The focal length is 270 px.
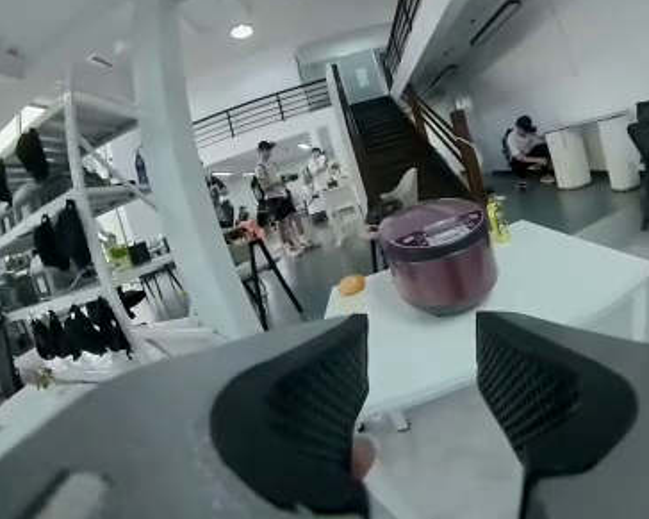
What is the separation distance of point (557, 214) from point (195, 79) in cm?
826.3

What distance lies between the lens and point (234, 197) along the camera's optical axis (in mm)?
7806

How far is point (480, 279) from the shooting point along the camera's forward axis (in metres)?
0.500

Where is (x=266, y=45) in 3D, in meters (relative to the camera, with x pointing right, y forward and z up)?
(-1.862, 5.654, 5.191)

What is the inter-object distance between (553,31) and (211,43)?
7735 mm

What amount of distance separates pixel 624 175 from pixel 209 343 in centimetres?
304.9

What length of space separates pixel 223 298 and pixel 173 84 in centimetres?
123.2

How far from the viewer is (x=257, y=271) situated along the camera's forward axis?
1920mm

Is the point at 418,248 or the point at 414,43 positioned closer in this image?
the point at 418,248

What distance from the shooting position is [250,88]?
6193 millimetres

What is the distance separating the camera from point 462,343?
1.625 feet

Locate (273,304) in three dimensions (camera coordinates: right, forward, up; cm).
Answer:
(-45.8, 258.5, -40.3)

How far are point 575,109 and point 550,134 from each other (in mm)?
560

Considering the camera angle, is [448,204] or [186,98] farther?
[186,98]

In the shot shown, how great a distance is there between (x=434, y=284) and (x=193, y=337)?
693mm

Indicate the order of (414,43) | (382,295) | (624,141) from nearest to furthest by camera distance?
(382,295), (624,141), (414,43)

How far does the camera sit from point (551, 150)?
205.0 cm

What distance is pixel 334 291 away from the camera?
3.331 feet

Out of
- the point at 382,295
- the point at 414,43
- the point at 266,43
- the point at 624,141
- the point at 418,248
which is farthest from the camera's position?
the point at 266,43

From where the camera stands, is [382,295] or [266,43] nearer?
[382,295]

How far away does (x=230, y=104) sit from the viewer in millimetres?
6349

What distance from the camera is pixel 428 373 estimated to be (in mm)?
473

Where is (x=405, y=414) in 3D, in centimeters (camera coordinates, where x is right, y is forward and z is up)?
(34.4, 126.7, -78.0)
